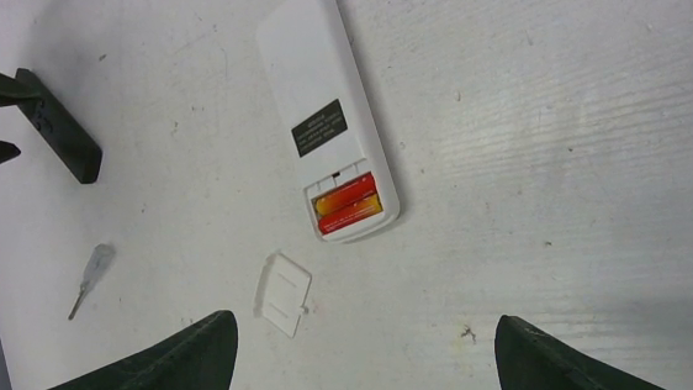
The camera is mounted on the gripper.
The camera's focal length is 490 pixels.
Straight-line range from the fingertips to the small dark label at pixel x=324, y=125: 0.139 metres.
